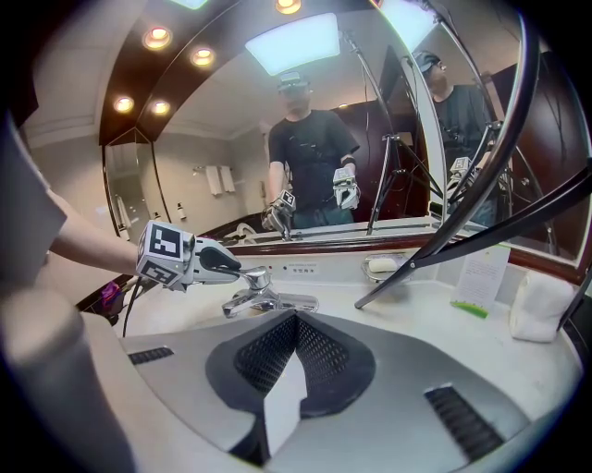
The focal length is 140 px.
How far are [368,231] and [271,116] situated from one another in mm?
2076

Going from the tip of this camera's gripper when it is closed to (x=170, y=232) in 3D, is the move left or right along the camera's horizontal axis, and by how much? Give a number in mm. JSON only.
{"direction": "left", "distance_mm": 203}

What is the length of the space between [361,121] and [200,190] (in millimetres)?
1884

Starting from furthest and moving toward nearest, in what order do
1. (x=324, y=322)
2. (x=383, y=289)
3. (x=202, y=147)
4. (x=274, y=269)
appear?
1. (x=202, y=147)
2. (x=274, y=269)
3. (x=383, y=289)
4. (x=324, y=322)

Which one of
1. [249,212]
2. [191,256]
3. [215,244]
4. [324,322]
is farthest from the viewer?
[249,212]

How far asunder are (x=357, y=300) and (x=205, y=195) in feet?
6.015

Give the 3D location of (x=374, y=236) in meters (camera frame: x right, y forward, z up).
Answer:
(0.179, 0.302, 0.007)

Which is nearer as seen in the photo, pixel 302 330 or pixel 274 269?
pixel 302 330

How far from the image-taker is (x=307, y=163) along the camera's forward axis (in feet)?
2.648

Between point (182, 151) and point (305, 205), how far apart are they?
159.0cm

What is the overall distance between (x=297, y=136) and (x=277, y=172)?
26.3 cm

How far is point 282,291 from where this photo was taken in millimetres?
392

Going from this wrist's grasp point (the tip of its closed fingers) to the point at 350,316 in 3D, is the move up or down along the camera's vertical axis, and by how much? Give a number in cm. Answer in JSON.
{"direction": "down", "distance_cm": 11.1}

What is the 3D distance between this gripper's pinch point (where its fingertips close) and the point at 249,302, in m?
0.215

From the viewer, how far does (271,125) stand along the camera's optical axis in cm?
168.9

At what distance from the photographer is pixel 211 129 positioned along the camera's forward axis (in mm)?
1405

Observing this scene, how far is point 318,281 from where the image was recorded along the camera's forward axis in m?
0.387

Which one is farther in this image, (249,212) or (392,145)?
(249,212)

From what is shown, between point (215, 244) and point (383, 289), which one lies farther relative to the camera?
point (215, 244)

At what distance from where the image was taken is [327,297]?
33.5 centimetres

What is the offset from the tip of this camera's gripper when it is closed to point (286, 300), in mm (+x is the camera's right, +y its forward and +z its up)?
(-22, 242, -108)

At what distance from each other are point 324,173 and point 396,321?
0.817 meters

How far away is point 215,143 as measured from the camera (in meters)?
1.535

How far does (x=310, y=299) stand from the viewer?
335 millimetres

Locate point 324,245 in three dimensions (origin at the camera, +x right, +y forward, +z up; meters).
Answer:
(0.067, 0.345, -0.015)

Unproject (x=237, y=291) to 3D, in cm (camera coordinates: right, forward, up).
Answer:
(-20.5, 44.0, -17.9)

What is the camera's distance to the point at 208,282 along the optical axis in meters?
0.237
